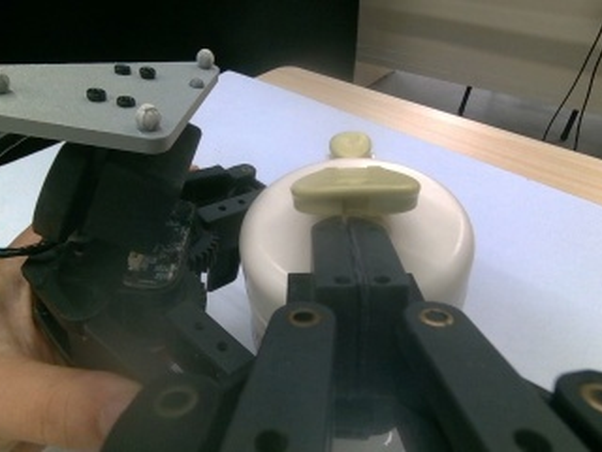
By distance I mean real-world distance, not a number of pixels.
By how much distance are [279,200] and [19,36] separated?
69.1 cm

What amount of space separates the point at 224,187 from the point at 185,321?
0.081 m

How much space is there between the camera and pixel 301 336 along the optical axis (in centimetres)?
6.4

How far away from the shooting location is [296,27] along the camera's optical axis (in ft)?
3.340

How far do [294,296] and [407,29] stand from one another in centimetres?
155.3

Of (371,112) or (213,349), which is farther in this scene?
(371,112)

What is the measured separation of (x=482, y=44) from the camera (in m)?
1.288

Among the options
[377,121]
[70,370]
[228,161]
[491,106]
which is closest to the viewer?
[70,370]

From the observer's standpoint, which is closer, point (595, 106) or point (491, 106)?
point (595, 106)

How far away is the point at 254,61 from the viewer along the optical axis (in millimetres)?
960

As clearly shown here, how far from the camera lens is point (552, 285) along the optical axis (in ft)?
0.802

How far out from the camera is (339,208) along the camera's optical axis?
10.3 centimetres

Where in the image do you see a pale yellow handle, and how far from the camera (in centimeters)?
[356, 191], 9.9 centimeters

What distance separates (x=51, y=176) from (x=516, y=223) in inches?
11.13

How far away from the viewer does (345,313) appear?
0.077 metres

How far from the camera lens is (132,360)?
109 mm

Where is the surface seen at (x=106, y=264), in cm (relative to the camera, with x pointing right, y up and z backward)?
(-5.9, -1.2, -12.4)

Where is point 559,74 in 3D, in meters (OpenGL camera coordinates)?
(0.770, 0.450, -1.194)
